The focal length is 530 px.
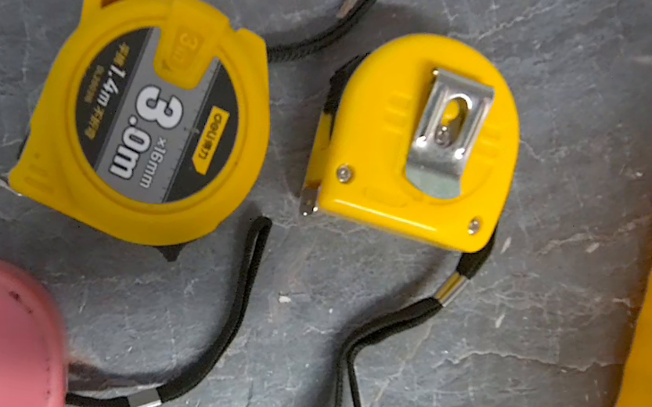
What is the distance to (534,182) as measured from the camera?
204 mm

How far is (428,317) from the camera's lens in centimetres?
17.8

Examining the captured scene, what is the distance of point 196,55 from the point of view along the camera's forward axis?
12.9 cm

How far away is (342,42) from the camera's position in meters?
0.179

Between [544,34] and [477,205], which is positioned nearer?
[477,205]

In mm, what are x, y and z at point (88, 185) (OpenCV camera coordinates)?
(-58, -4, 120)

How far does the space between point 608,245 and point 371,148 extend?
0.347 feet

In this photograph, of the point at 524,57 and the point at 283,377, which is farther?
the point at 524,57

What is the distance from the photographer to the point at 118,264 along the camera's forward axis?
15.2 cm

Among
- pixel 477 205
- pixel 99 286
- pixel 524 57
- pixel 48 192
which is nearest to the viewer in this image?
pixel 48 192

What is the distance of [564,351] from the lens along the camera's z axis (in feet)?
0.687

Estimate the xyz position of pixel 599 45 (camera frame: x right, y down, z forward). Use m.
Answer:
(0.088, -0.048, 0.213)

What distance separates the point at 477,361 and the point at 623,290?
59 millimetres

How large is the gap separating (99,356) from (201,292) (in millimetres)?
37

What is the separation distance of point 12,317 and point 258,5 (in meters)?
0.114

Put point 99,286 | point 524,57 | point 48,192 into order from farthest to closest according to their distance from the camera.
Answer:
point 524,57, point 99,286, point 48,192

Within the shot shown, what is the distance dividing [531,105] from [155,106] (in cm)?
13.2

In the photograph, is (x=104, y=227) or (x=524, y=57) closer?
(x=104, y=227)

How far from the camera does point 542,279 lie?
206 mm

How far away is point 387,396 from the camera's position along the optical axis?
18.4 cm

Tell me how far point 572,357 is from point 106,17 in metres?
0.188

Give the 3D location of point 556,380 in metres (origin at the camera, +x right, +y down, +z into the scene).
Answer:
(0.078, 0.060, 0.208)

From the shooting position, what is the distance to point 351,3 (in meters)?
0.180
